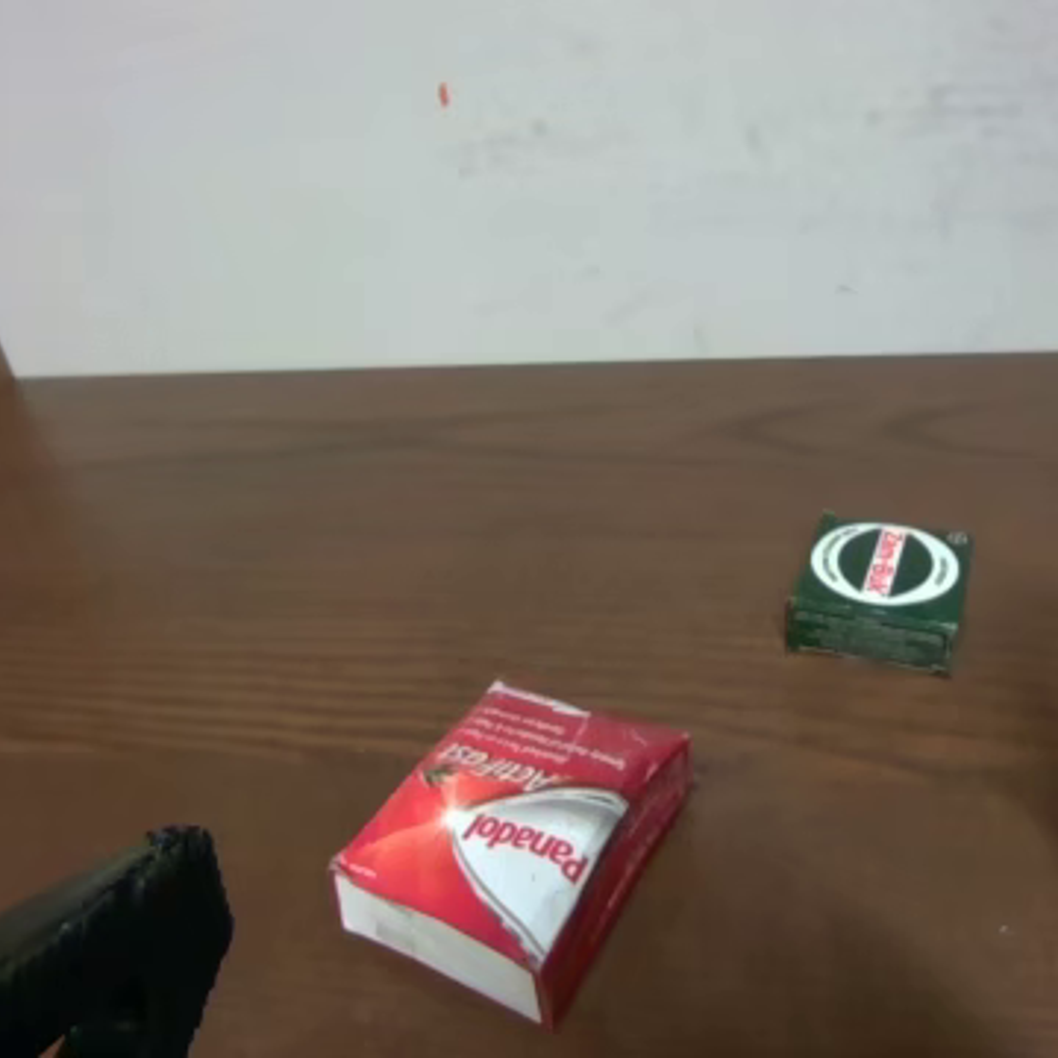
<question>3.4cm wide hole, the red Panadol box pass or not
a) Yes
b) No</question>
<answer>b)</answer>
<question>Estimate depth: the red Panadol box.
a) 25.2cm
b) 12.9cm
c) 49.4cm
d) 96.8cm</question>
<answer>a)</answer>
